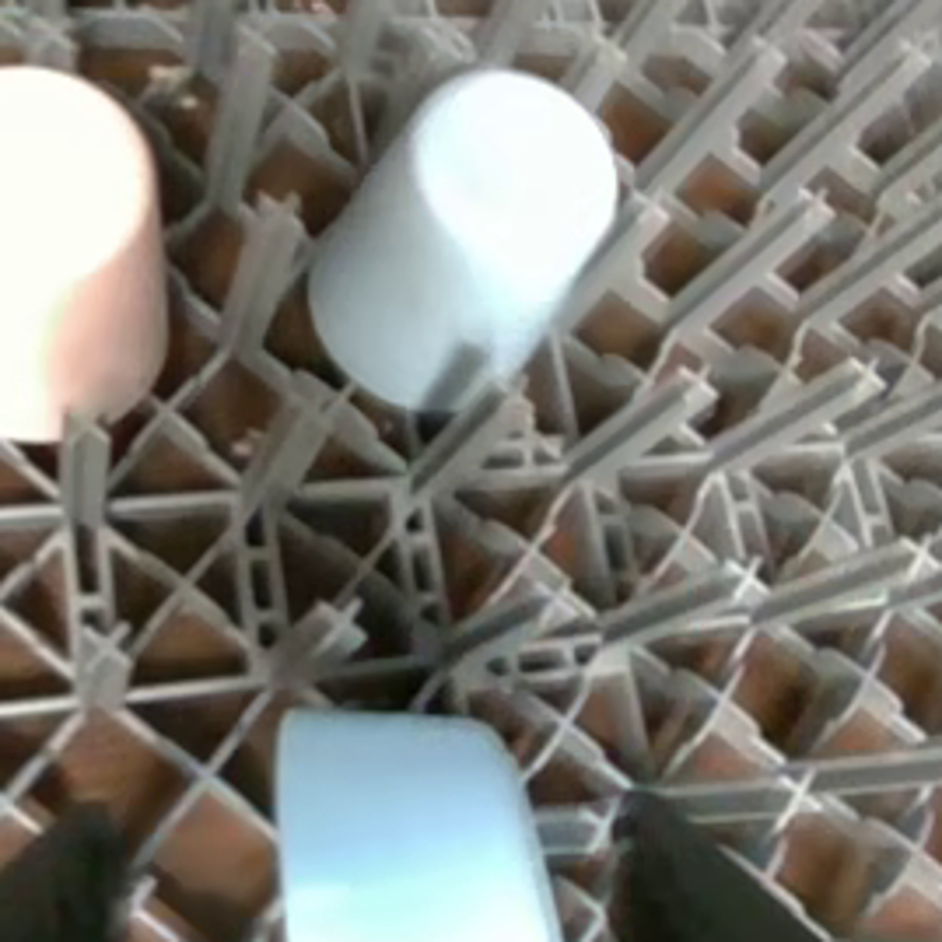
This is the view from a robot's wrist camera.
1. Of right or left, which half of the picture lacks the pinkish cup at (33, 250)?
Right
2. If a card slides sideways across the lens and the light blue cup at (463, 232) is still visible after the pinkish cup at (33, 250) is hidden, which side did the card come from, right or left?
Left
